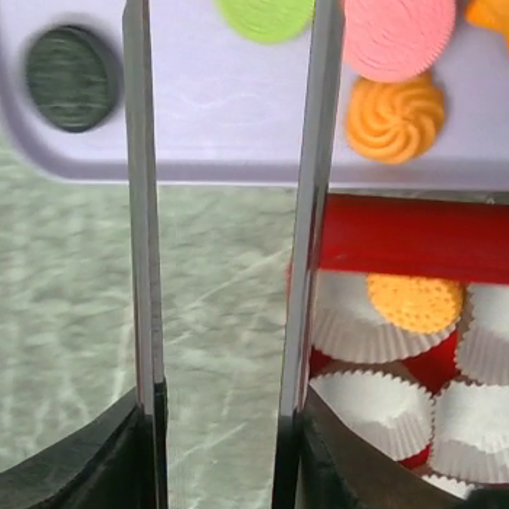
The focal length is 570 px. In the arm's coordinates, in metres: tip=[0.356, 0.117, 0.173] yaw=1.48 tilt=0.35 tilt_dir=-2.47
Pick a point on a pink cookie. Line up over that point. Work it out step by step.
Pink cookie: pixel (400, 15)
Where the gripper would land: (317, 173)
Error right in the picture ≈ 0.030 m
Error up in the picture ≈ 0.070 m
Picture right, in the arm's axes = (cos(yaw), sin(yaw)) = (cos(1.48), sin(1.48)) = (0.091, 0.996)
Picture up, in the arm's axes = (-sin(yaw), cos(yaw)) = (-0.996, 0.091)
Move = error right × picture right + error up × picture up = 0.030 × (0.091, 0.996) + 0.070 × (-0.996, 0.091) = (-0.067, 0.036) m
New position = tip + move = (0.356, 0.117) + (-0.067, 0.036) = (0.289, 0.153) m
Length of the move = √((-0.067)² + 0.036²) = 0.076 m
Already lined up (within 0.02 m)? 0.076 ≥ 0.02, so no
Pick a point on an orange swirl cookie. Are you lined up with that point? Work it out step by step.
Orange swirl cookie: pixel (423, 306)
Where the gripper would land: (317, 173)
Error right in the picture ≈ 0.058 m
Error up in the picture ≈ -0.053 m
Picture right, in the arm's axes = (cos(yaw), sin(yaw)) = (cos(1.48), sin(1.48)) = (0.091, 0.996)
Picture up, in the arm's axes = (-sin(yaw), cos(yaw)) = (-0.996, 0.091)
Move = error right × picture right + error up × picture up = 0.058 × (0.091, 0.996) + (-0.053) × (-0.996, 0.091) = (0.058, 0.053) m
New position = tip + move = (0.356, 0.117) + (0.058, 0.053) = (0.414, 0.170) m
Length of the move = √(0.058² + 0.053²) = 0.079 m
Lined up (within 0.02 m)? 0.079 ≥ 0.02, so no
